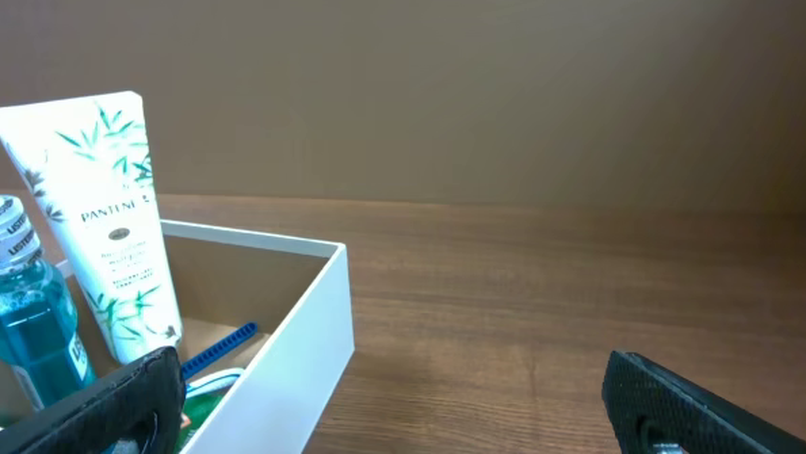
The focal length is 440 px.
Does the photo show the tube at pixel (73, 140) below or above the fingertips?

above

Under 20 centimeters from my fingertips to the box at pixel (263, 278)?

no

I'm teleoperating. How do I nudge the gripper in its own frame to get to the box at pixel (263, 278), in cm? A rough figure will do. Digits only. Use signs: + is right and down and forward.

-12, 13, 23

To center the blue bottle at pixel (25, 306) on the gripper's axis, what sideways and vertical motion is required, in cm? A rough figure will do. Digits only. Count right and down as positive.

-19, 6

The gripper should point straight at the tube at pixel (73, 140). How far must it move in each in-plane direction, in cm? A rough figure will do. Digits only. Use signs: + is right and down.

-20, 0

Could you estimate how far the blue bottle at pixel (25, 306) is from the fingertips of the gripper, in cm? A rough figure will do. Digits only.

22

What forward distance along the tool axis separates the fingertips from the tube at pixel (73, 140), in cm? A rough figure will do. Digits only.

18

